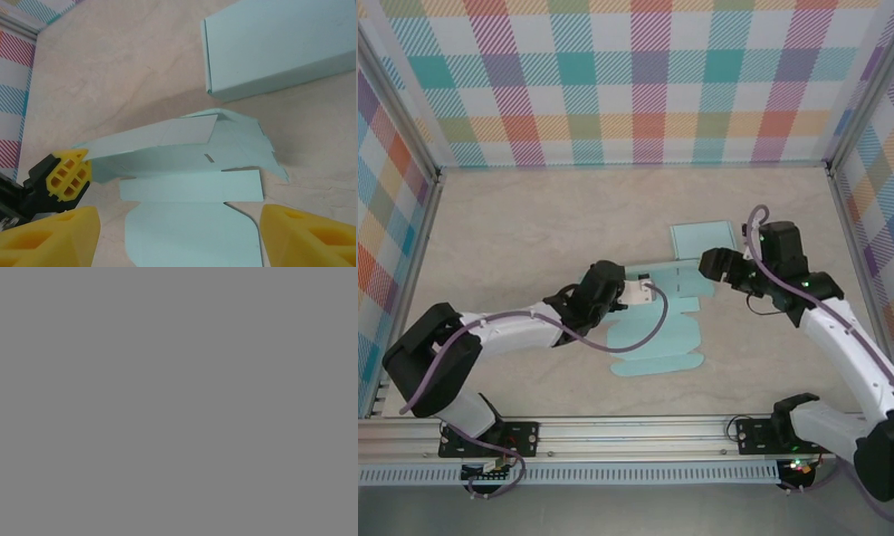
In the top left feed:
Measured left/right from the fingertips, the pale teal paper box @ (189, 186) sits 1.7 centimetres right.
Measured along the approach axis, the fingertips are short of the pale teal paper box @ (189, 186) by 16.9 centimetres.
